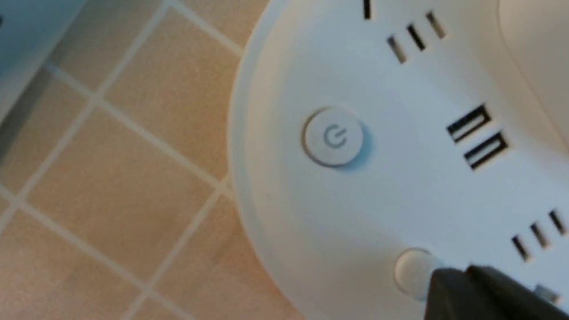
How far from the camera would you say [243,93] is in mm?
137

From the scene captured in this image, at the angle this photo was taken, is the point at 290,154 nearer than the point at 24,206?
Yes

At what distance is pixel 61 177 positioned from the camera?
15.7 centimetres

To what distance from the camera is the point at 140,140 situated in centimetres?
16.0

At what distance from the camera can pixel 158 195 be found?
160 mm

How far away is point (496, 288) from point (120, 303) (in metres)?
0.109

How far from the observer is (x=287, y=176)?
13.4cm

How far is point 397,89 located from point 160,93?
7.2 cm

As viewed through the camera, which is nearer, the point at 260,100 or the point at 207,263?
the point at 260,100

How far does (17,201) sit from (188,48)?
7.0cm

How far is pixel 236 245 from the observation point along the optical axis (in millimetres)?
162

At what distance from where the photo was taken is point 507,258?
13.8 cm

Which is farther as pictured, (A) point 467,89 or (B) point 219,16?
(B) point 219,16

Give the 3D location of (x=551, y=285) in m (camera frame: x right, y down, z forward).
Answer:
(0.071, 0.033, 0.139)

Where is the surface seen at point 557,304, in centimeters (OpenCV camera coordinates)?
(7.3, 3.9, 13.9)

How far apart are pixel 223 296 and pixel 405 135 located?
2.94 inches

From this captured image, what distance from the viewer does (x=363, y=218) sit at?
0.135 meters

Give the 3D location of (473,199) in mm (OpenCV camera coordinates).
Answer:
(50, 10, 138)

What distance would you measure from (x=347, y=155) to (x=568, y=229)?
63 mm

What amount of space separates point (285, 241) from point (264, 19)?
0.195 feet

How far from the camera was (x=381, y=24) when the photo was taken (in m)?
0.138
